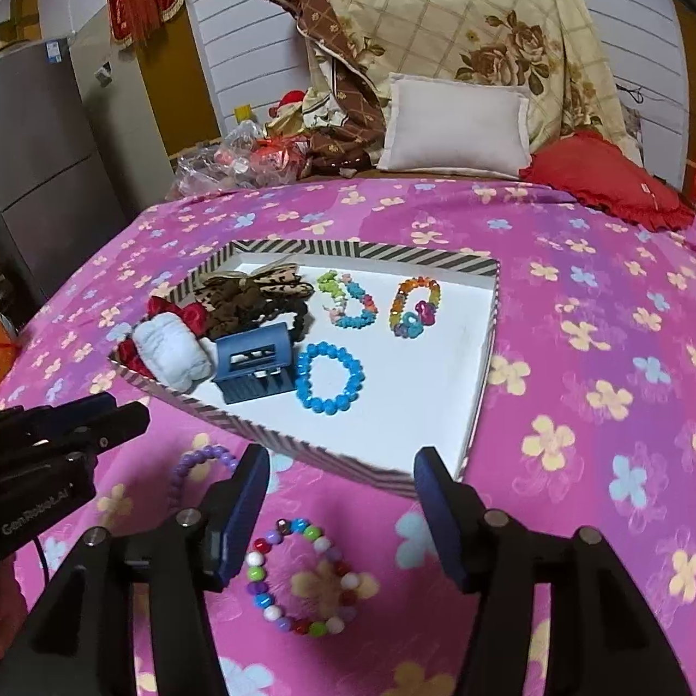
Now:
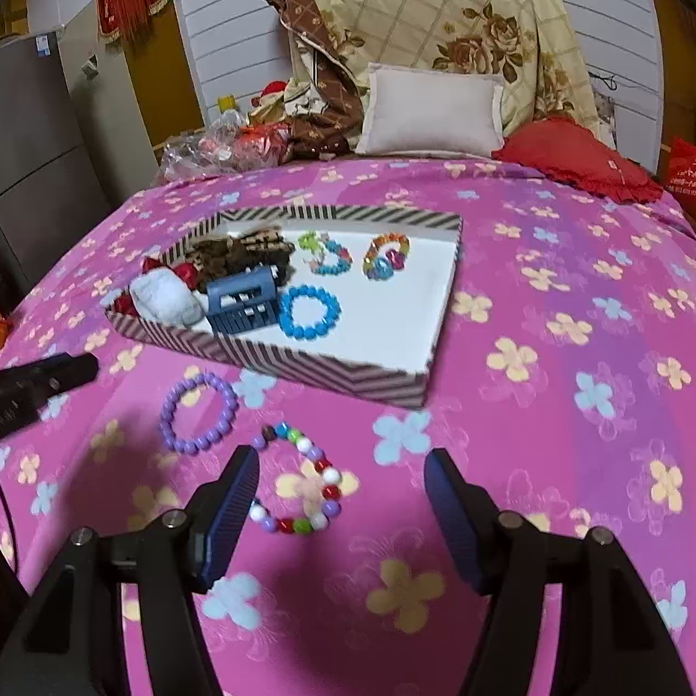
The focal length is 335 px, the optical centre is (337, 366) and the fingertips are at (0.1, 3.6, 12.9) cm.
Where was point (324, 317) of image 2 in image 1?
[346, 387]
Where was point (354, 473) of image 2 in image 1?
[374, 576]
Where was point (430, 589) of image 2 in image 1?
[441, 690]
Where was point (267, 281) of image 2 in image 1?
[282, 340]
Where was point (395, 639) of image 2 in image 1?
out of view
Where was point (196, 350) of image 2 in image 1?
[204, 417]
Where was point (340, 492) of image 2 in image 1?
[358, 596]
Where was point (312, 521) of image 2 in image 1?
[328, 624]
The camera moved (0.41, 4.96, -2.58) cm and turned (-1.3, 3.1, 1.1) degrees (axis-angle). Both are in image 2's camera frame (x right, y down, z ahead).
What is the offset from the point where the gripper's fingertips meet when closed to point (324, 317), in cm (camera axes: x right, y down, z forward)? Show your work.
Same point in image 1: (346, 387)
Lens distortion: small
Corrected for the turn = (346, 387) rotated by (1.3, -3.1, -1.1) degrees = (328, 379)
Shift in y = 379 - 317 = 62 px
Pixels from centre = 379 - 366 = 13 px
Depth = (focal length · move down - pixels from centre · move ahead) / shift = (335 · 4.96 - 13 · (-2.58)) / 62 = (1661.6 - (-33.54)) / 62 = 1695.14 / 62 = 27.3 cm
Right of the camera = (x - centre x) · depth / focal length = (324 - 337) · 27.3 / 335 = -1.1 cm
Down from the camera = (y - centre y) · depth / focal length = (317 - 366) · 27.3 / 335 = -4.0 cm
Offset = (right, down, depth) - fingertips = (-1.1, -4.0, 27.3) - (0.1, 3.6, 12.9) = (-1.2, -7.6, 14.4) cm
If I closed now, would that point be between the fingertips? no
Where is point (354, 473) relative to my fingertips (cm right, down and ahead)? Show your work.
Same point in image 1: (374, 576)
Lens distortion: too large to triangulate
Estimated depth ≈ 18.5 cm
Right of the camera ≈ 1.0 cm
Down from the camera ≈ 6.1 cm
Offset = (right, down, depth) - fingertips = (1.0, 6.1, 18.5) - (0.1, 3.6, 12.9) = (0.9, 2.5, 5.6) cm
If I closed now, would that point be between the fingertips? no
